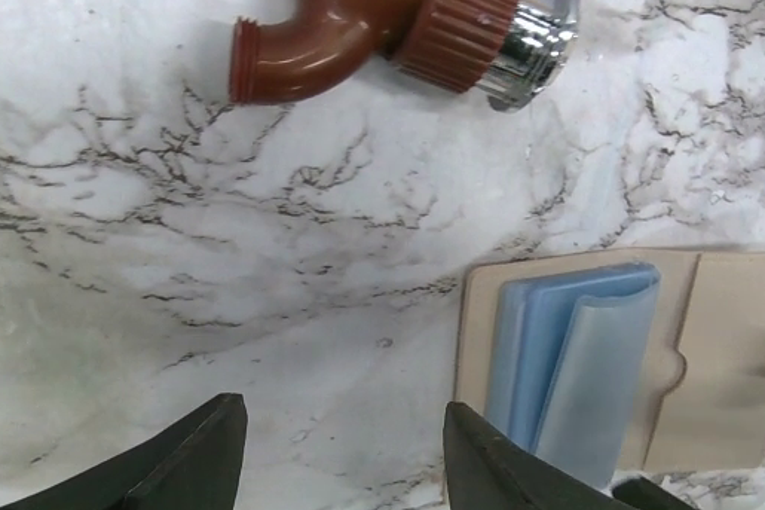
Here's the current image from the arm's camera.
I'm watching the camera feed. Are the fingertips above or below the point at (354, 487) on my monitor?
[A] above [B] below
A
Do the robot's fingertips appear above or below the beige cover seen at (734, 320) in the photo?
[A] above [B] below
B
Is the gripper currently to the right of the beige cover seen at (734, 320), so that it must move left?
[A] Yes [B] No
B
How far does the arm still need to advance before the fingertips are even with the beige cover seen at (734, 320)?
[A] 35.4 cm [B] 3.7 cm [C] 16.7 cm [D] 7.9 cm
D
